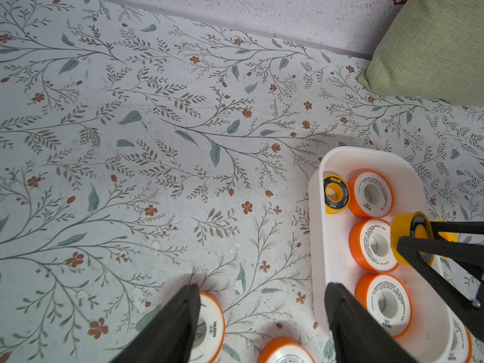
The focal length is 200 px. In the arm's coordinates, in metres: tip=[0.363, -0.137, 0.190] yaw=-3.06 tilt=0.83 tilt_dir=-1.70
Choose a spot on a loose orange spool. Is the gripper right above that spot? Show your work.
Loose orange spool: pixel (211, 327)
Going straight down, the gripper lands at: (237, 270)
Offset right in the image: about -0.026 m
Offset up in the image: about -0.052 m
Image right, in the arm's axes = (cos(yaw), sin(yaw)) = (cos(-3.06), sin(-3.06)) = (-0.997, -0.082)
Image up, in the arm's axes = (-sin(yaw), cos(yaw)) = (0.082, -0.997)
Move = offset right * image right + offset up * image up = -0.026 * (-0.997, -0.082) + (-0.052) * (0.082, -0.997) = (0.022, 0.054) m
Target = tip + move = (0.363, -0.137) + (0.022, 0.054) = (0.385, -0.083) m
Distance to move = sqrt(0.022^2 + 0.054^2) = 0.058 m
Lined up (within 0.02 m)? 0.058 >= 0.02, so no
